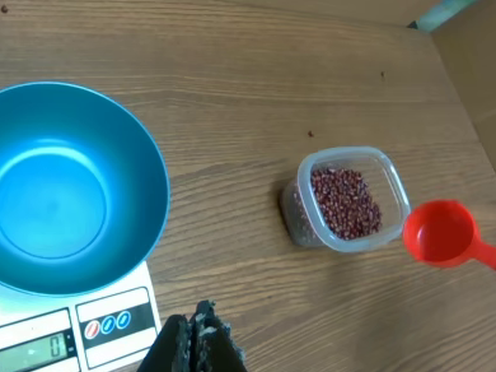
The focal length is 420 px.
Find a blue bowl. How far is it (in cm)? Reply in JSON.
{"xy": [52, 186], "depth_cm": 36.3}
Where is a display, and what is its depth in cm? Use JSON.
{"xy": [41, 352], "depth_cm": 33.4}
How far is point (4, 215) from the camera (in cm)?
33.7
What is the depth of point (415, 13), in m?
0.788
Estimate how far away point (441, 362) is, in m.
0.553
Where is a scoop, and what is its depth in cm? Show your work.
Pixel: (440, 233)
Edge pixels: (438, 266), (476, 224)
Apparent size = sqrt((476 - 438)**2 + (266 - 224)**2) = 57 px
Physical size ~ 5.3 cm
Depth = focal length * physical size / apparent size = 420 * 5.3 / 57 = 39.1 cm
